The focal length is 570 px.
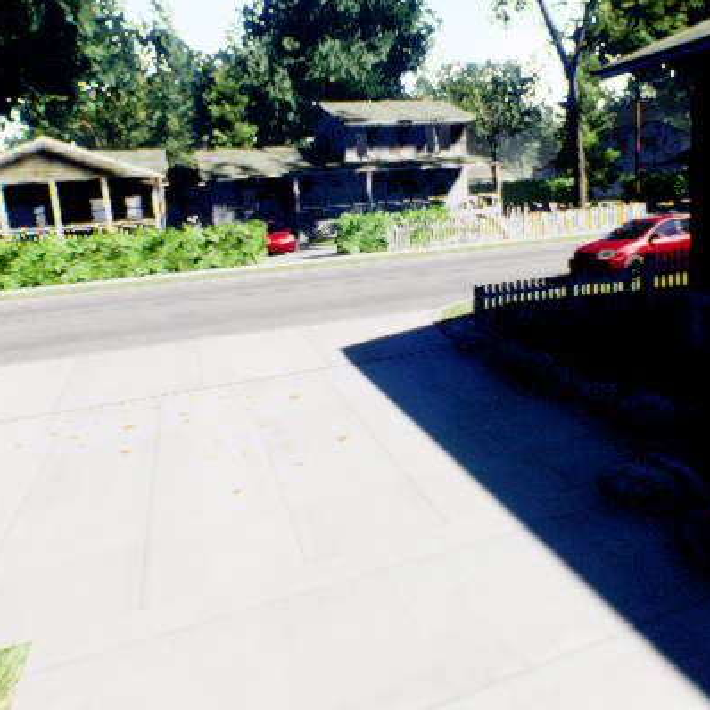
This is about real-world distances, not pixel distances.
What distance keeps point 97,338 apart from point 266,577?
10.3m

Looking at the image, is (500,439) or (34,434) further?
(34,434)

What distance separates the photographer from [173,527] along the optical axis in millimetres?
5634

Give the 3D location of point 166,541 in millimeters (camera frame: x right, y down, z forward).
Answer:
(-1645, 1601, 5425)

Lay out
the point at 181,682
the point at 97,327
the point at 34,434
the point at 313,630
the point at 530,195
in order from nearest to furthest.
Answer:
the point at 181,682 → the point at 313,630 → the point at 34,434 → the point at 97,327 → the point at 530,195

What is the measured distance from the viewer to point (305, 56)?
57.5 m

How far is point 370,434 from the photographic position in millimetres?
7191

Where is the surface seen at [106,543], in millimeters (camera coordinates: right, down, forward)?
(-2195, 1625, 5493)

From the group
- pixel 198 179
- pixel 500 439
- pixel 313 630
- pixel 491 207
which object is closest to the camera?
pixel 313 630

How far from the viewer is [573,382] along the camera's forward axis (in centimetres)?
757

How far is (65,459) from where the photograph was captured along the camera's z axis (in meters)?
7.30

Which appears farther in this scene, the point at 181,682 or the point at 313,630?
the point at 313,630

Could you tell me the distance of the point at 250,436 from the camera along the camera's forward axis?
746 cm

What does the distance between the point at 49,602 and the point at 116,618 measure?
0.66 m

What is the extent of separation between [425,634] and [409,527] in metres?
1.23

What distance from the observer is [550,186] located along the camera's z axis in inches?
2443

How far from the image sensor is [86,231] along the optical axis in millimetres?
34934

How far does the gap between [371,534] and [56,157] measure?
105 feet

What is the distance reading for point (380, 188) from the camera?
43430 millimetres

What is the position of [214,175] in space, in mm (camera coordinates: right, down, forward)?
(-9595, -12506, 38687)

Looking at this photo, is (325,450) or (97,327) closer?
(325,450)

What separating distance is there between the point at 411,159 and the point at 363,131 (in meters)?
4.25

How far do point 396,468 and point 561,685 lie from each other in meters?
2.92
